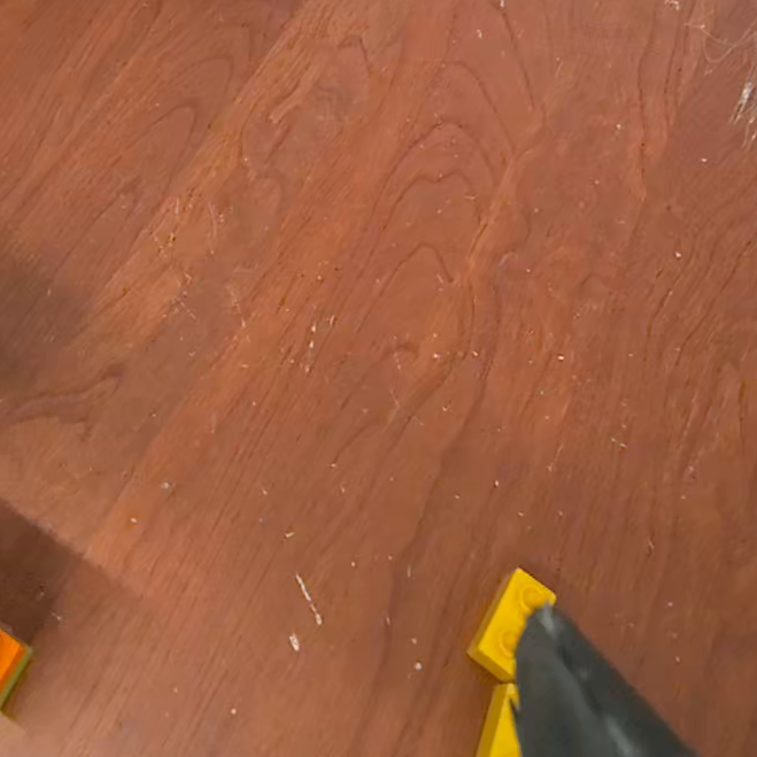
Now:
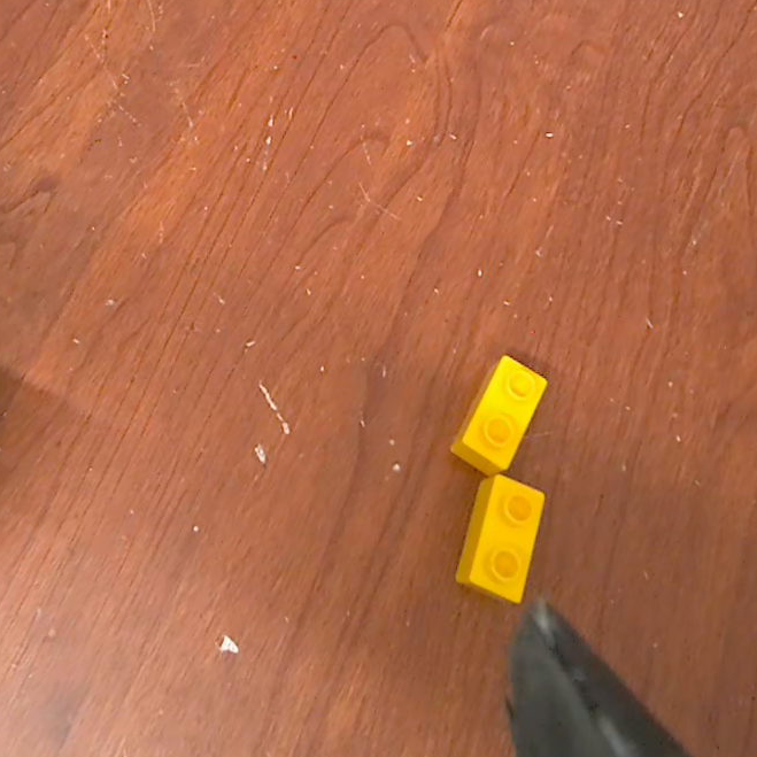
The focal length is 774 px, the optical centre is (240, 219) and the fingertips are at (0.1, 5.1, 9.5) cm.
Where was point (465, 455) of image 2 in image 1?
[481, 660]
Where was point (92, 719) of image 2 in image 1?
out of view
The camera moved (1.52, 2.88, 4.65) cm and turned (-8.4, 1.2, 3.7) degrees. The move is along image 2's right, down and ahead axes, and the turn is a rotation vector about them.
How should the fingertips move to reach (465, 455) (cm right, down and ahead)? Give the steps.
Same point in image 1: (481, 660)
Lens distortion: small, but non-square pixels can throw off triangulation
Depth by eye ≈ 25.7 cm
Right of the camera ≈ 7.5 cm
Down from the camera ≈ 7.3 cm
Offset = (right, down, depth) - fingertips = (7.5, 7.3, 25.7) - (0.1, 5.1, 9.5) = (7.4, 2.2, 16.2) cm
Is that point where the fingertips would close? no
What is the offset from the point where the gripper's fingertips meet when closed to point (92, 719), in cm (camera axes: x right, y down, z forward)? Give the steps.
Same point in image 1: out of view, so can't triangulate
Depth by eye ≈ 23.6 cm
Right of the camera ≈ -4.5 cm
Down from the camera ≈ 14.3 cm
Offset = (right, down, depth) - fingertips = (-4.5, 14.3, 23.6) - (0.1, 5.1, 9.5) = (-4.6, 9.2, 14.1) cm
Is that point where the fingertips would close? no
